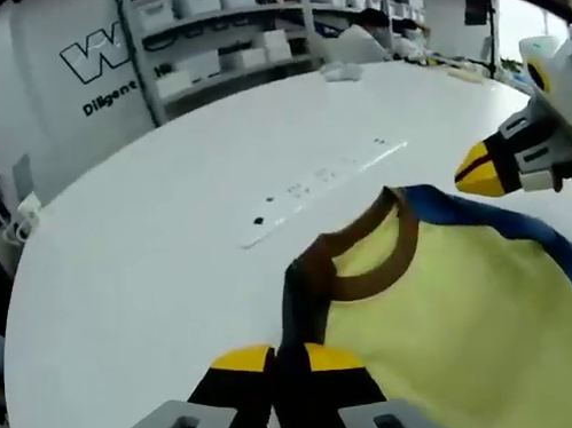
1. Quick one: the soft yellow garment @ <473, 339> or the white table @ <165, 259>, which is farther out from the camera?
The white table.
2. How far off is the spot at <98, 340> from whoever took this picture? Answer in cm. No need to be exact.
16 centimeters.
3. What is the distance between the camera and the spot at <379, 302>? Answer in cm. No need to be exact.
16 centimeters.
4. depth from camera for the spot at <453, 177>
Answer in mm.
258 millimeters.
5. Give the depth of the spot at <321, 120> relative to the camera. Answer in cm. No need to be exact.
43 centimeters.
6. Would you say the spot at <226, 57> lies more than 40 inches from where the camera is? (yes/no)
Yes.
